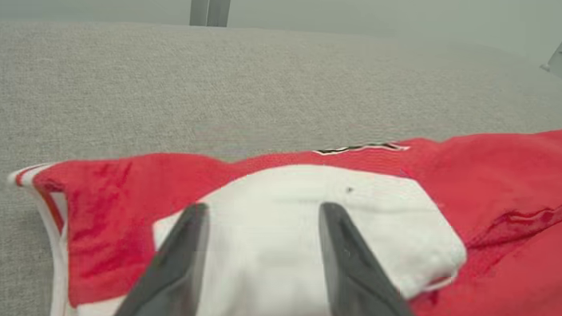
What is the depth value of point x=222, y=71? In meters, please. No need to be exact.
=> 0.32 meters
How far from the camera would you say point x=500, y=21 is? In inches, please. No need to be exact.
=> 42 inches
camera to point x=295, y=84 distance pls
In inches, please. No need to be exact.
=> 13 inches
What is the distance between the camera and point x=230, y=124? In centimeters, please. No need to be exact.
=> 26 centimeters
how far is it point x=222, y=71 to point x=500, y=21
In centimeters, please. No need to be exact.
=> 101 centimeters
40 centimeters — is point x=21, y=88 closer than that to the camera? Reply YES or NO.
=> YES
